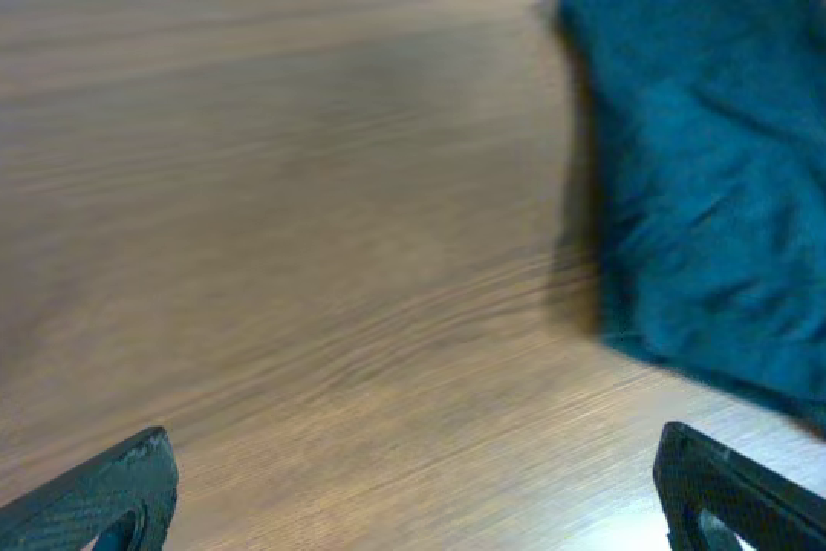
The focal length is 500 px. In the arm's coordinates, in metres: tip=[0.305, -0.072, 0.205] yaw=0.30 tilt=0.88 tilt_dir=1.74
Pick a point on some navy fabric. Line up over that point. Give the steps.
Navy fabric: at (739, 254)
Going straight down, the gripper lands at: (358, 478)
Gap right in the image ≈ 0.294 m
Gap up in the image ≈ 0.168 m
Image right, in the arm's axes = (cos(yaw), sin(yaw)) = (cos(0.30), sin(0.30)) = (0.955, 0.296)
Image up, in the arm's axes = (-sin(yaw), cos(yaw)) = (-0.296, 0.955)
Move = gap right × image right + gap up × image up = 0.294 × (0.955, 0.296) + 0.168 × (-0.296, 0.955) = (0.231, 0.247) m
Target = tip + move = (0.305, -0.072) + (0.231, 0.247) = (0.536, 0.175) m
Distance to move = √(0.231² + 0.247²) = 0.338 m
Lined up already (within 0.02 m)? 0.338 ≥ 0.02, so no
